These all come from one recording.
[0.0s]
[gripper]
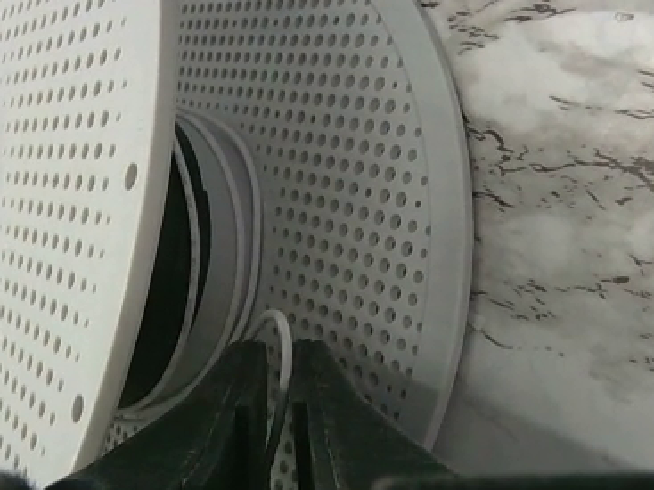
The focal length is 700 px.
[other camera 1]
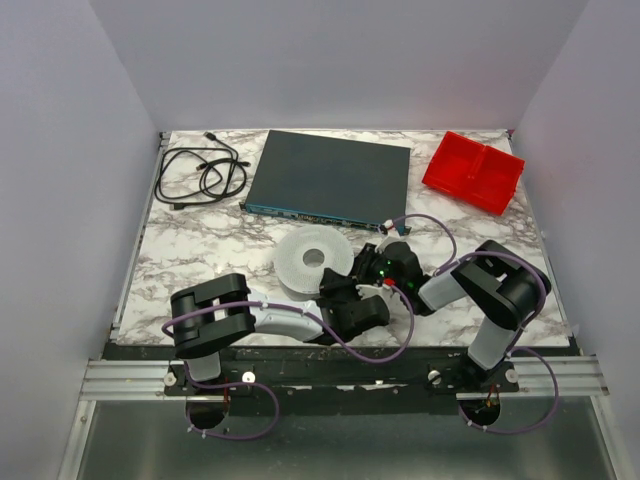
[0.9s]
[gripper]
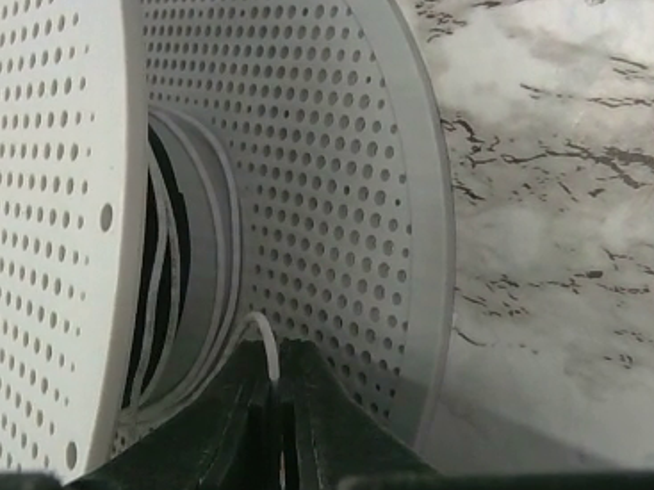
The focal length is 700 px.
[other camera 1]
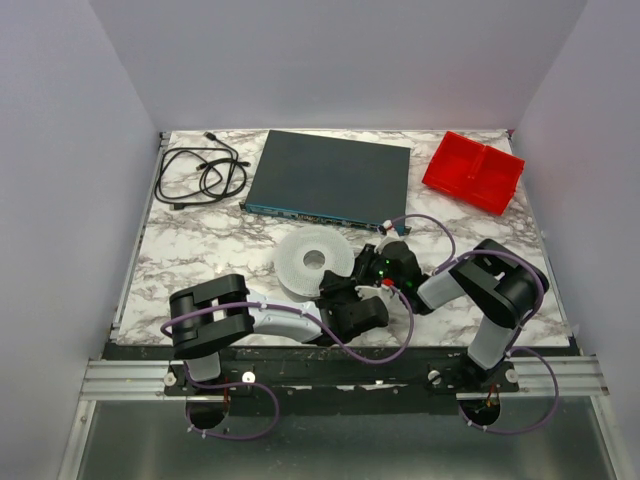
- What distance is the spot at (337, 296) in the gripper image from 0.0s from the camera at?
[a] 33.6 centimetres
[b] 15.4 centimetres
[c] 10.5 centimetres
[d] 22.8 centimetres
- [b] 15.4 centimetres
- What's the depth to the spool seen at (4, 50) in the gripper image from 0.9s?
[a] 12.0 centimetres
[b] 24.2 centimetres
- [a] 12.0 centimetres
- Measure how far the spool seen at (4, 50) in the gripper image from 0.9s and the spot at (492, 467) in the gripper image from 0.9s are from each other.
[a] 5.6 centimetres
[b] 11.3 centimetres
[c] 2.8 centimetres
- [b] 11.3 centimetres
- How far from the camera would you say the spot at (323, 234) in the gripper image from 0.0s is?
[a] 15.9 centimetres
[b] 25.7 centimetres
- [a] 15.9 centimetres
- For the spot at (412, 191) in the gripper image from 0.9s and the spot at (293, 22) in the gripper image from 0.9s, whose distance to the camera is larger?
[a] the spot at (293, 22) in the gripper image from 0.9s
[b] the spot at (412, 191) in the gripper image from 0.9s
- [a] the spot at (293, 22) in the gripper image from 0.9s
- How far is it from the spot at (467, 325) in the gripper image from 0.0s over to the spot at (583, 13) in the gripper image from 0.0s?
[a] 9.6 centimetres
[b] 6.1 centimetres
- [b] 6.1 centimetres
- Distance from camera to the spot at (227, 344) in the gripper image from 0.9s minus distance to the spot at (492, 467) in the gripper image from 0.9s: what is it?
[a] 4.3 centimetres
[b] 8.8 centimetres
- [a] 4.3 centimetres
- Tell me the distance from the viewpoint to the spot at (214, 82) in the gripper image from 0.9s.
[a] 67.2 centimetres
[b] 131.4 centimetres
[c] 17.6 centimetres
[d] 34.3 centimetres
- [c] 17.6 centimetres
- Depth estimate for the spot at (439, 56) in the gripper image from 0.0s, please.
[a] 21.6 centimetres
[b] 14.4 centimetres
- [b] 14.4 centimetres
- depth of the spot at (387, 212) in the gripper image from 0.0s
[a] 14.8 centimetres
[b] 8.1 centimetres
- [a] 14.8 centimetres
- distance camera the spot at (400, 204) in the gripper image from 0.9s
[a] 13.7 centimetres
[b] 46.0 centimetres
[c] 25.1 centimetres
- [a] 13.7 centimetres
